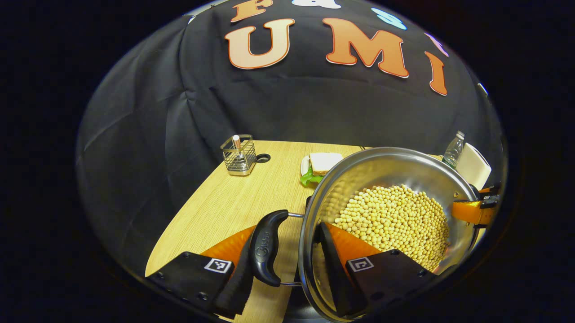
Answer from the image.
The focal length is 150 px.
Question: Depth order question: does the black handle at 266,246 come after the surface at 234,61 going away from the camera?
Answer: no

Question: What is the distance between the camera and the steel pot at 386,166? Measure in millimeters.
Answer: approx. 168 millimeters

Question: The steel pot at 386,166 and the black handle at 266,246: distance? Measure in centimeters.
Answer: approx. 18.7 centimeters

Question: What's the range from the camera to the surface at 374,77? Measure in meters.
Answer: approx. 0.364 meters

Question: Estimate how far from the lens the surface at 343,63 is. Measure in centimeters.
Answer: approx. 35.1 centimeters

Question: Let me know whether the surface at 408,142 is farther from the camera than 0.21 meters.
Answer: yes

